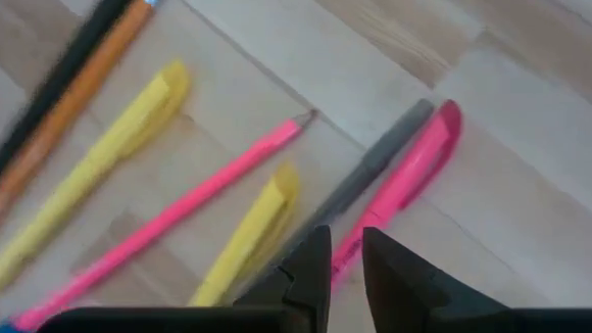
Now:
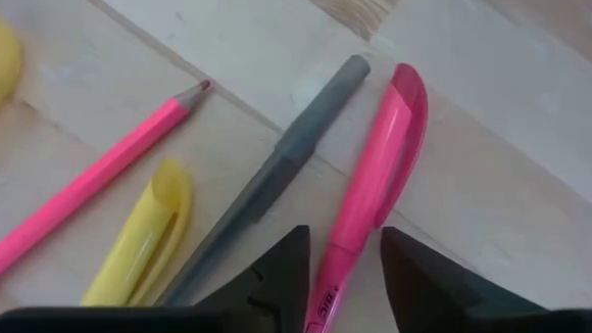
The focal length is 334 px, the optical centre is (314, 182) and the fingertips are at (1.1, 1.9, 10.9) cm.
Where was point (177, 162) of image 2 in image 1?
[292, 165]
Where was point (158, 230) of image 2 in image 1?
[273, 213]
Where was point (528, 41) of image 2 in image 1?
[553, 94]
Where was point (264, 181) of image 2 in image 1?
[352, 184]
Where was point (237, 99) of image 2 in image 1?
[334, 124]
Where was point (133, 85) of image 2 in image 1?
[261, 108]
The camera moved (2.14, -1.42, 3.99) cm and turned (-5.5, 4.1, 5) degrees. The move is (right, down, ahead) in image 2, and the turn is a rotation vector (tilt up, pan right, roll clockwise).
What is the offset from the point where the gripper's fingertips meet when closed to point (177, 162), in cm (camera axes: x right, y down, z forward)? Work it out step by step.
Match in image 1: (292, 165)
Lens distortion: small
Without the rotation = (292, 165) rotated by (5.5, -4.1, -5) degrees = (265, 135)
Parallax in x = 265 - 177 = 88 px
Pixels from centre = 265 - 314 = -49 px
Depth = (focal length * move right - pixels from centre * move ahead) / parallax = (334 * 2.14 - (-49) * 3.99) / 88 = (714.76 - (-195.51)) / 88 = 910.27 / 88 = 10.3 cm
Right of the camera = (x - centre x) * depth / focal length = (177 - 314) * 10.3 / 334 = -4.2 cm
Down from the camera = (y - centre y) * depth / focal length = (162 - 182) * 10.3 / 334 = -0.6 cm
From the fingertips = (right, down, depth) - fingertips = (-4.2, -0.6, 10.3) - (1.1, 1.9, 10.9) = (-5.3, -2.5, -0.6) cm
Would the fingertips close on that exact spot? no
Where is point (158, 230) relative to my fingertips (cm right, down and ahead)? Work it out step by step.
Match in image 1: (273, 213)
Lens distortion: small
Without the rotation = (273, 213) rotated by (5.5, -4.1, -5) degrees = (250, 186)
Parallax in x = 250 - 158 = 92 px
Pixels from centre = 250 - 314 = -64 px
Depth = (focal length * move right - pixels from centre * move ahead) / parallax = (334 * 2.14 - (-64) * 3.99) / 92 = (714.76 - (-255.36)) / 92 = 970.12 / 92 = 10.5 cm
Right of the camera = (x - centre x) * depth / focal length = (158 - 314) * 10.5 / 334 = -4.9 cm
Down from the camera = (y - centre y) * depth / focal length = (230 - 182) * 10.5 / 334 = 1.5 cm
From the fingertips = (right, down, depth) - fingertips = (-4.9, 1.5, 10.5) - (1.1, 1.9, 10.9) = (-6.0, -0.4, -0.4) cm
Would the fingertips close on that exact spot? no
